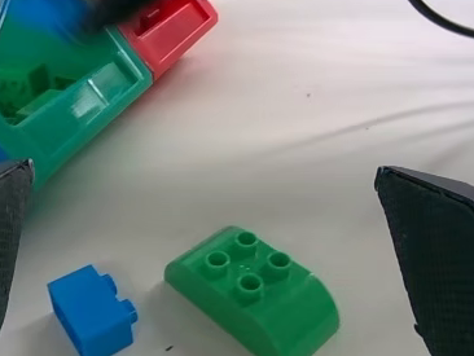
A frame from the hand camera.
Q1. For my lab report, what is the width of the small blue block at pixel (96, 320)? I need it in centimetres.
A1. 2.0 cm

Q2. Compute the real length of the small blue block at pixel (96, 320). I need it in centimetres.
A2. 3.3 cm

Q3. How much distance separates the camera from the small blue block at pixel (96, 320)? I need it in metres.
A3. 0.174 m

